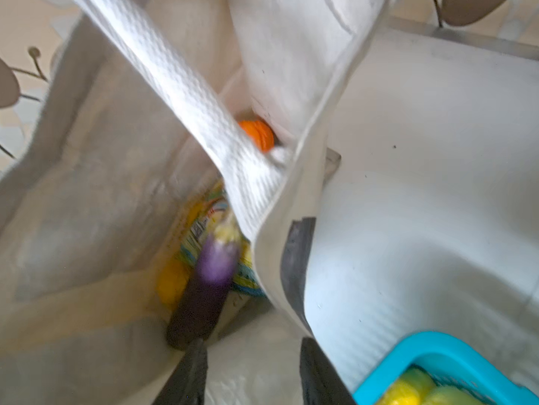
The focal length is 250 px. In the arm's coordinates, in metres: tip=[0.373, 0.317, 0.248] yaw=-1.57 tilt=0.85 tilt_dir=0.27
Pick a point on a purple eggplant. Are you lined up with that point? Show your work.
Purple eggplant: pixel (193, 321)
Where the gripper would land if it went straight down: (307, 319)
Error right in the picture ≈ -0.119 m
Error up in the picture ≈ 0.000 m
Picture right, in the arm's axes = (cos(yaw), sin(yaw)) = (cos(-1.57), sin(-1.57)) = (0.001, -1.000)
Picture up, in the arm's axes = (-sin(yaw), cos(yaw)) = (1.000, 0.001)
Move = error right × picture right + error up × picture up = -0.119 × (0.001, -1.000) + 0.000 × (1.000, 0.001) = (0.000, 0.119) m
New position = tip + move = (0.373, 0.317) + (0.000, 0.119) = (0.373, 0.436) m
Distance to move = √(0.000² + 0.119²) = 0.119 m
Lined up (within 0.02 m)? 0.119 ≥ 0.02, so no
